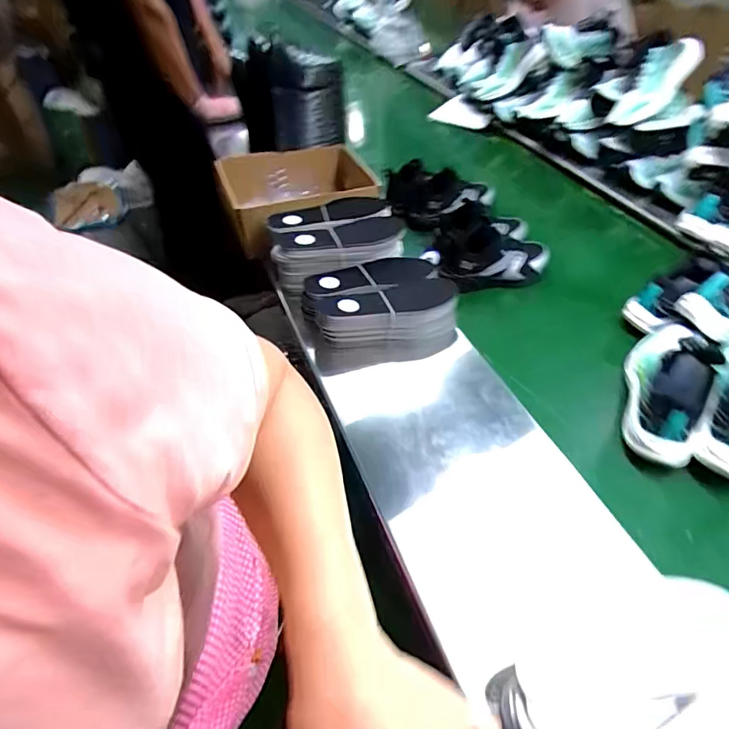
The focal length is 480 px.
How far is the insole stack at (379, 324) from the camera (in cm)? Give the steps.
Opposite edges: (304, 319), (458, 290)
Real size ~ 24.4 cm
Size in the image = sqrt((458 - 304)**2 + (319 - 290)**2) = 157 px
Distance from the camera = focal length * real size / size in the image = 480 * 24.4 / 157 = 74.6 cm
